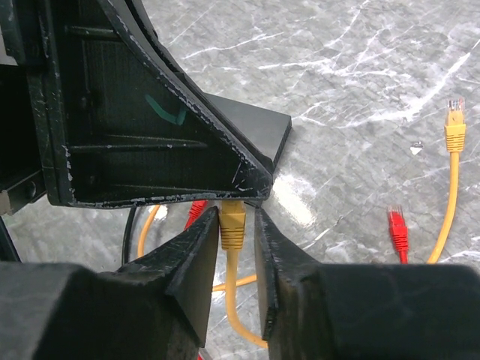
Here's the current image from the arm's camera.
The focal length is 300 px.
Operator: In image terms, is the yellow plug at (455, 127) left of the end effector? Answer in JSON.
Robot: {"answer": false}
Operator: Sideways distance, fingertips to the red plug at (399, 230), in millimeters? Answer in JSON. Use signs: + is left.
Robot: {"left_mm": -144}
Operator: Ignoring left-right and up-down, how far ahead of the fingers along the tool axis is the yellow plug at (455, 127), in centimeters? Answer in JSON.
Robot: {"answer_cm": 10.2}
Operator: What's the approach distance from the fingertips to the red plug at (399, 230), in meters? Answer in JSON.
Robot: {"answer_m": 0.054}
